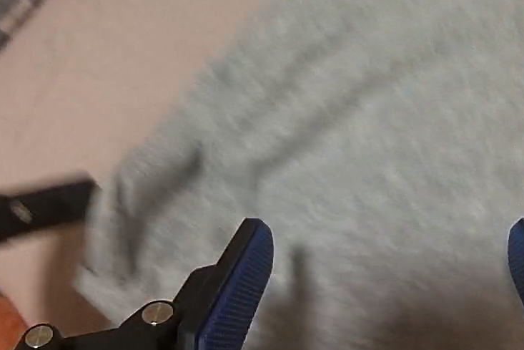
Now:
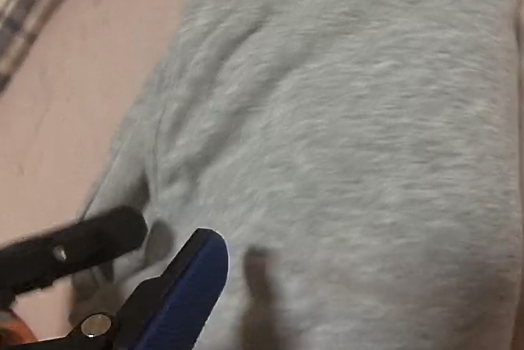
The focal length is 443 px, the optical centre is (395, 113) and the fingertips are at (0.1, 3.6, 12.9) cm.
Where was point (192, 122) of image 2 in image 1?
[265, 125]
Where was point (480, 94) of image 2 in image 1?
out of view
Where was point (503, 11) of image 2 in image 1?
out of view
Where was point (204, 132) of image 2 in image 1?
[279, 137]
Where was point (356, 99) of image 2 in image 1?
[441, 124]
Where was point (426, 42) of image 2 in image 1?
[504, 81]
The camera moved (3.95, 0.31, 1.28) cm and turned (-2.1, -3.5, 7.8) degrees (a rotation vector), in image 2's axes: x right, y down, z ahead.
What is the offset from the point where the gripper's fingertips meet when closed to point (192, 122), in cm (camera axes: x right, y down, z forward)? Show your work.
Match in image 1: (265, 125)
Lens distortion: too large to triangulate
Depth ≈ 16.9 cm
Right of the camera ≈ -8.4 cm
Down from the camera ≈ 0.4 cm
Offset = (right, down, depth) − fingertips = (-8.4, 0.4, 16.9) − (0.1, 3.6, 12.9) = (-8.5, -3.2, 4.0) cm
Is that point where the fingertips would close? no
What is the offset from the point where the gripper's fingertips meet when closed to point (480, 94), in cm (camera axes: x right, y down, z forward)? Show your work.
Match in image 1: out of view, so can't triangulate
Depth ≈ 15.1 cm
Right of the camera = (x − centre x) × depth / focal length = (480 − 395) × 15.1 / 443 = 2.9 cm
Down from the camera = (y − centre y) × depth / focal length = (94 − 113) × 15.1 / 443 = -0.6 cm
Offset = (right, down, depth) − fingertips = (2.9, -0.6, 15.1) − (0.1, 3.6, 12.9) = (2.8, -4.2, 2.2) cm
Is that point where the fingertips would close? no
